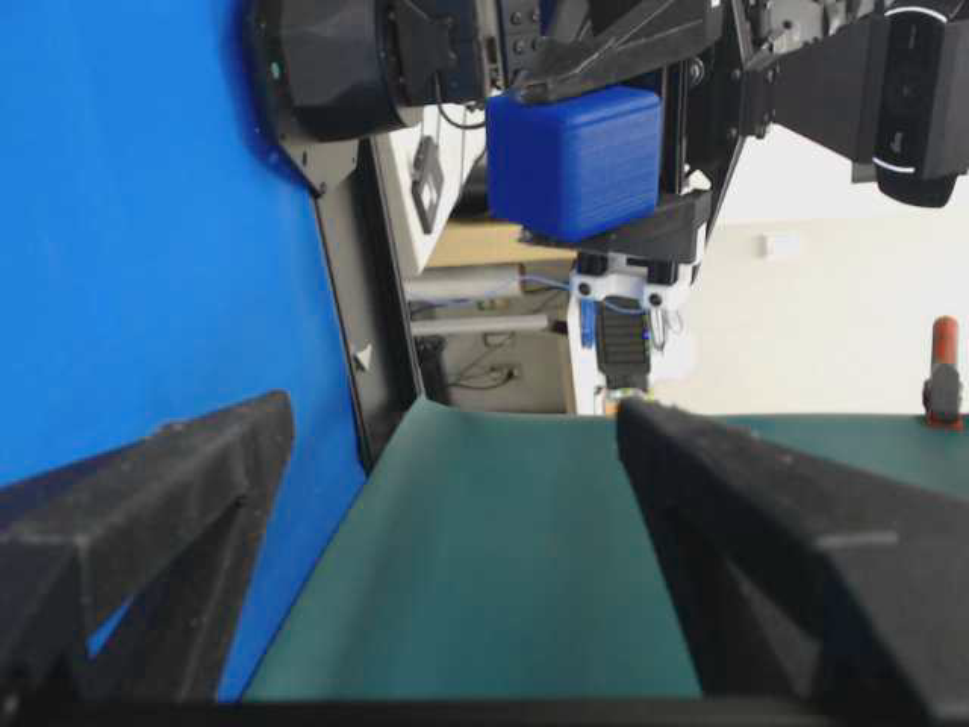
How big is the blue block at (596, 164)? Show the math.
True size ≈ 5.3 cm
Edges: (489, 167), (660, 163)
Size in the image = √((660 - 489)² + (167 - 163)²) = 171 px
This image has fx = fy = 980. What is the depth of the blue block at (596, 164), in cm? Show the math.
Distance from the camera = focal length × true size / size in the image = 980 × 5.3 / 171 = 30.4 cm
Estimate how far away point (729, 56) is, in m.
0.369
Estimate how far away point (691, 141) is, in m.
0.387
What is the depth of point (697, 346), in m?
3.308
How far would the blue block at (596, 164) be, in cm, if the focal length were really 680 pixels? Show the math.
Distance from the camera = focal length × true size / size in the image = 680 × 5.3 / 171 = 21.1 cm
